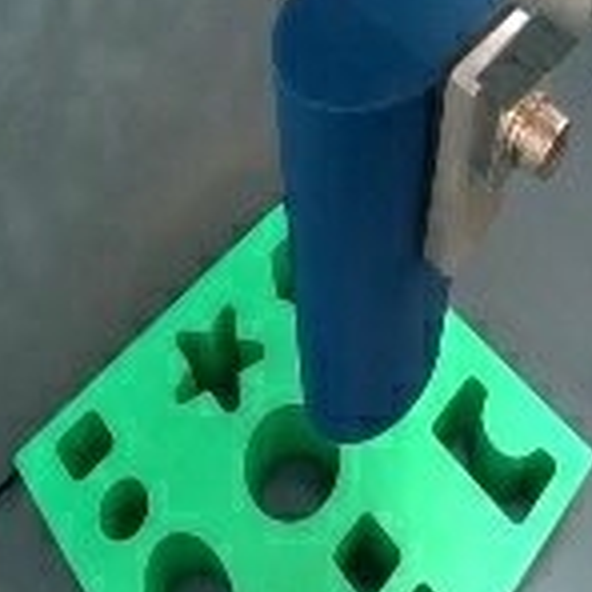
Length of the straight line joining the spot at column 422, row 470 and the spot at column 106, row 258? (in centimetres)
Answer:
~23.7 centimetres
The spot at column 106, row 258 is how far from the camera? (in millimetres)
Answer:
Somewhere near 436 millimetres.
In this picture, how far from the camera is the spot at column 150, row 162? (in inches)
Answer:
That's 17.6 inches.
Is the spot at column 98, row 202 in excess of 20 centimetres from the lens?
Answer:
yes
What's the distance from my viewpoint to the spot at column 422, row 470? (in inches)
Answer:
Looks like 13.5 inches.
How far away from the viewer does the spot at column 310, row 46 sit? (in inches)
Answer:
Looks like 4.8 inches.
